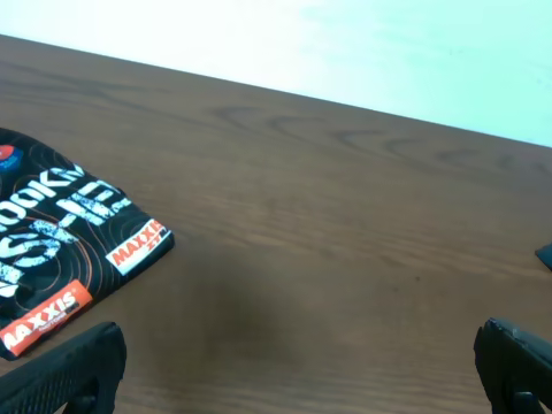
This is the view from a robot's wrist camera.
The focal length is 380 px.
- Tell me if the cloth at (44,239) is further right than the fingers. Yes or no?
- no
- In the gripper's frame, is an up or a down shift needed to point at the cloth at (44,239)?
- Move down.
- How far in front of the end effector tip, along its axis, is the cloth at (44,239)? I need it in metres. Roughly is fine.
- Around 0.23 metres forward.
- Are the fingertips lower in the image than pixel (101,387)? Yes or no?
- No.
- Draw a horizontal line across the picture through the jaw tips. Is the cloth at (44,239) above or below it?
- The cloth at (44,239) appears above the jaw tips in the picture.
